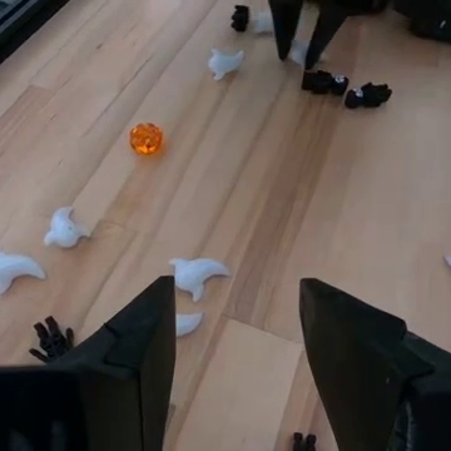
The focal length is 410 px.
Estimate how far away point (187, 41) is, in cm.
35.1
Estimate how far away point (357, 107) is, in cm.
30.8
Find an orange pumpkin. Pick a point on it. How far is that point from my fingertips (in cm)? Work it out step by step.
Where the fingertips would meet: pixel (255, 300), depth ≈ 11.0 cm
Orange pumpkin: pixel (145, 138), depth ≈ 27.8 cm
Forward = object depth - fingertip depth = 27.8 - 11.0 = 16.8 cm
Right of the fingertips ≈ -6.0 cm
Down from the fingertips ≈ -8.1 cm
Distance = √(forward² + right² + down²) = √(16.8² + (-6.0)² + (-8.1)²) = 19.6 cm
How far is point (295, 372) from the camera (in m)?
0.205
